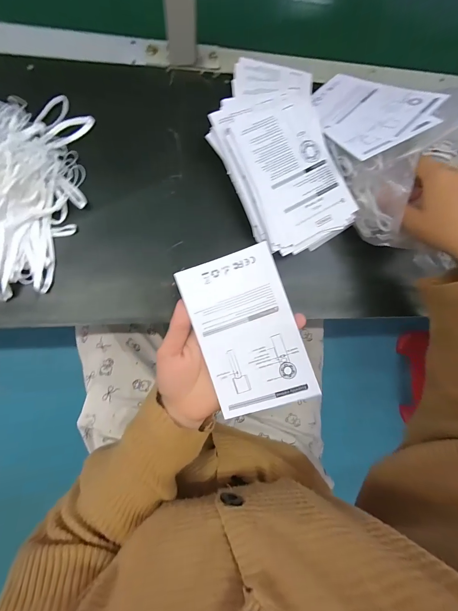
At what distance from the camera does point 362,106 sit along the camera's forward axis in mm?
334

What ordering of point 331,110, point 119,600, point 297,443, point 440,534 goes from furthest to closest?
point 297,443
point 331,110
point 440,534
point 119,600

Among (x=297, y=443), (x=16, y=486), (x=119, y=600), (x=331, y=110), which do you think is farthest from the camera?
(x=16, y=486)

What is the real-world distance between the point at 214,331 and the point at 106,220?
195 mm

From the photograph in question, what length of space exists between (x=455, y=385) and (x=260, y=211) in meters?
0.284

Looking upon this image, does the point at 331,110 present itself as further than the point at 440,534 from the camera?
Yes

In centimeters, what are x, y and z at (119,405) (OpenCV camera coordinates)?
(-16.8, 15.3, 43.7)

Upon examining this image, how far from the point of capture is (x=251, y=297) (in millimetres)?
260

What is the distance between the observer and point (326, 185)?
31.9cm

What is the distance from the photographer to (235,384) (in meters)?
0.259

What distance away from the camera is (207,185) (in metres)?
0.401

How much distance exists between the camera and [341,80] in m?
0.365

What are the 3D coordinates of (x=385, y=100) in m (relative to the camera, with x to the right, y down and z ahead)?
(0.181, -0.237, 0.329)

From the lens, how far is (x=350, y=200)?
0.322 metres

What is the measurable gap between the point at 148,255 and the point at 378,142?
295mm

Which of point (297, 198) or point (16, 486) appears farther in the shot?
point (16, 486)

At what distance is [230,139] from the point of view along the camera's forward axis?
304mm

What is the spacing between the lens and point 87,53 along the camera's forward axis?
329 mm

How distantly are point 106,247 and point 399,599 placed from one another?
403mm

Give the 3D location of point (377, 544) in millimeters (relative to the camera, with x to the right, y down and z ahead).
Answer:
(116, 187, 223)

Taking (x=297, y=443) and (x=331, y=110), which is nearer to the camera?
(x=331, y=110)

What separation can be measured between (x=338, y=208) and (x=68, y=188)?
0.987 ft

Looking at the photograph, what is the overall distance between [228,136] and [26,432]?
224.6cm
